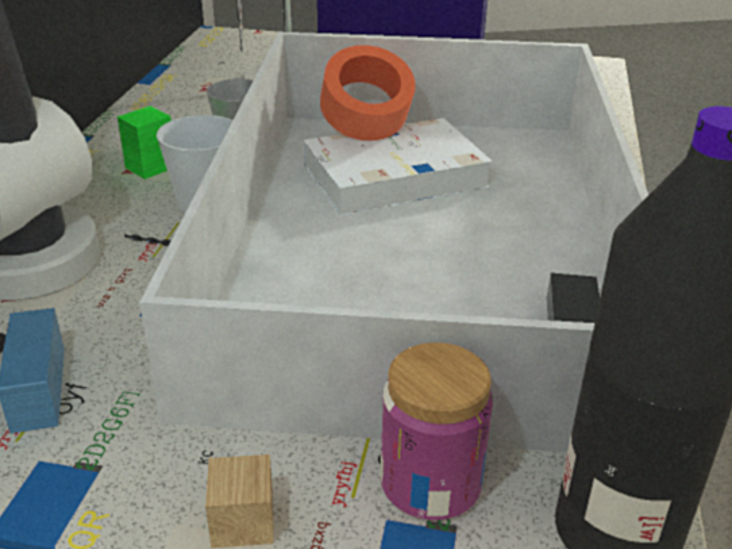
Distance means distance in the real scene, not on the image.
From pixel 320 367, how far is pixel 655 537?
255 mm

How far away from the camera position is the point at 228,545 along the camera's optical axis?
22.77 inches

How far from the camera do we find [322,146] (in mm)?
1007

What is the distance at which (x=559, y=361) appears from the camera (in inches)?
23.89

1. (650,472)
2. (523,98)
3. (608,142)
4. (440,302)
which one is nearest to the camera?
(650,472)

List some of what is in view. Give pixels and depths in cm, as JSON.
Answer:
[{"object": "block", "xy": [142, 141], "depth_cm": 98.7}, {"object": "cube", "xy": [239, 500], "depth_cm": 55.8}]

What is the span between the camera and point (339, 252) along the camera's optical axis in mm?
881

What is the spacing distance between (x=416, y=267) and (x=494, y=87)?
367 mm

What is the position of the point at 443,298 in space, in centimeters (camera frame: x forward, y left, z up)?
(81.7, -7.5, -2.3)

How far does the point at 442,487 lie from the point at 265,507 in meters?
0.12

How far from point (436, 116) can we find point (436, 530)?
2.218 feet

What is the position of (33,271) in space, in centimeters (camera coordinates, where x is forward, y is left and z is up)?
(79.3, 31.4, 0.3)

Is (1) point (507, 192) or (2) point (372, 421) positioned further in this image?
(1) point (507, 192)

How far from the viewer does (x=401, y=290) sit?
32.55 inches

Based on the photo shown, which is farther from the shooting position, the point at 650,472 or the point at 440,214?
the point at 440,214

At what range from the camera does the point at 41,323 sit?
701 mm

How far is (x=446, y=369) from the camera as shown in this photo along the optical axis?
0.57 m

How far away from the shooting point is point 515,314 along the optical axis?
0.80m
